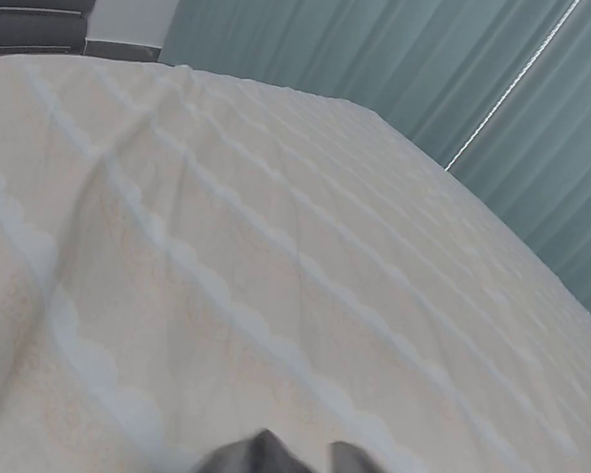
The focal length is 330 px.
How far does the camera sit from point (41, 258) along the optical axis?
12.3 cm

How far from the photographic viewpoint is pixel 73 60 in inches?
11.53

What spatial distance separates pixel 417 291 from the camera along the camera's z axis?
277mm

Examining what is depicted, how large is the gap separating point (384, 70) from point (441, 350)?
130.1 cm

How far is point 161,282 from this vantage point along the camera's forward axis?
154 millimetres

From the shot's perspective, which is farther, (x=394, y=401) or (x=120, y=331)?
(x=394, y=401)

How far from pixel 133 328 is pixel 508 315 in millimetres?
406

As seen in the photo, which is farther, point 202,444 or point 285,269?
point 285,269

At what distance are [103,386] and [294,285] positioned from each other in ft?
0.405

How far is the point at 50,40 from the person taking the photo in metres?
1.197

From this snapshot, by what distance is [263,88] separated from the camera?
55.9cm

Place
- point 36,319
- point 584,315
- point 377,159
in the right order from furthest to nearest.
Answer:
point 584,315
point 377,159
point 36,319

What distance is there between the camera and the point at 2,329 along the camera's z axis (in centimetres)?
9.3

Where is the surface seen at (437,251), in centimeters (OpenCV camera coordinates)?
(16.8, 1.5, 37.9)

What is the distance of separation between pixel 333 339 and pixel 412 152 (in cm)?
75.8

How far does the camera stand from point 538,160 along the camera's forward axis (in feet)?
3.445

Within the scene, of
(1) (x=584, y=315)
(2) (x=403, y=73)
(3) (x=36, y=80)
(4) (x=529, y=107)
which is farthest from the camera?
(2) (x=403, y=73)

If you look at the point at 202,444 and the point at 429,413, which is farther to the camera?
the point at 429,413

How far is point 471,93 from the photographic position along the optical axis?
1106mm

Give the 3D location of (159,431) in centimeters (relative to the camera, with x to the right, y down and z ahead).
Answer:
(-4.9, 6.9, 10.1)

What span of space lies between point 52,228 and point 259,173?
186 mm

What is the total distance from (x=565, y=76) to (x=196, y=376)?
55.47 inches

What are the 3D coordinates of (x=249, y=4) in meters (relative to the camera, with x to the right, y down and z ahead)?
(-0.217, -1.150, 1.474)
